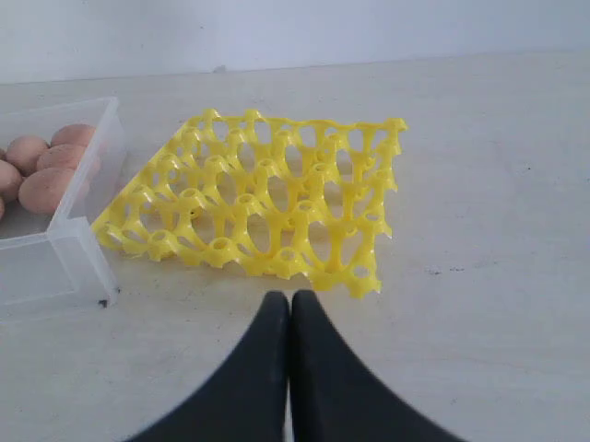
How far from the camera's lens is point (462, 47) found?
2.040ft

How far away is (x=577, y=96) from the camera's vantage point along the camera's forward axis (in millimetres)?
500

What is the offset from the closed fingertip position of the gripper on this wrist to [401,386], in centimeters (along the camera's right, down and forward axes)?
(6.3, 7.5, 14.5)

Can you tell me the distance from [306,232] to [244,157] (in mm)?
155

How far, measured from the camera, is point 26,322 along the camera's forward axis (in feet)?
1.11

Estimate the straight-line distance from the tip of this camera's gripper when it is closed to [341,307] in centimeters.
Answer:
20.0

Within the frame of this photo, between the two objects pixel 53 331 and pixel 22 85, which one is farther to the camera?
pixel 22 85

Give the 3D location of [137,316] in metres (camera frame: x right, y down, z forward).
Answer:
(-0.113, 0.083, 0.332)

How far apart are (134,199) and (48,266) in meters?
0.08

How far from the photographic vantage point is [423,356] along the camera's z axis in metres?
0.28

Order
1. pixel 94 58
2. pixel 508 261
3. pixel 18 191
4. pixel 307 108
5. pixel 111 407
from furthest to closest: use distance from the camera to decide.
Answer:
1. pixel 94 58
2. pixel 307 108
3. pixel 18 191
4. pixel 508 261
5. pixel 111 407

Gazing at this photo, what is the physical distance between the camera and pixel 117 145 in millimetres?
491

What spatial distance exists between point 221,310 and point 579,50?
22.57 inches

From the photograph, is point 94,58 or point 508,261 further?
point 94,58

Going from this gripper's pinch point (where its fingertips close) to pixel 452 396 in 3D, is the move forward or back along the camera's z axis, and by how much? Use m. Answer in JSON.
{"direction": "forward", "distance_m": 0.137}

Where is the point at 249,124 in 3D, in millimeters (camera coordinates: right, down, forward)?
(-43, -75, 438)

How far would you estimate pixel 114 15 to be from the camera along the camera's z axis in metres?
0.65

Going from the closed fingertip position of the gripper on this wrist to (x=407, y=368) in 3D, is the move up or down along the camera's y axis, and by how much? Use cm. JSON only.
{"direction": "down", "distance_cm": 6.8}

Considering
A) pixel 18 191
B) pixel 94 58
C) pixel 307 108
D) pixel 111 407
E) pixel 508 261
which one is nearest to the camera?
pixel 111 407

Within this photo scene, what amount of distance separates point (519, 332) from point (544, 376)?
3.0 centimetres

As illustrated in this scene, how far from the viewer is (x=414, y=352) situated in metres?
0.28

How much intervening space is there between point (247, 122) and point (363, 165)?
0.12 m

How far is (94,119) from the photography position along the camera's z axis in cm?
50.3

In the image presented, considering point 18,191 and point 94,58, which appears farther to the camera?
point 94,58

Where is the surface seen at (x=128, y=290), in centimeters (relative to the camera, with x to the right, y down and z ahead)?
(-12.7, 6.8, 35.2)

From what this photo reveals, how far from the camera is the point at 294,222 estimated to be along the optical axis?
358 millimetres

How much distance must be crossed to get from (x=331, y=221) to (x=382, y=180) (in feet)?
0.17
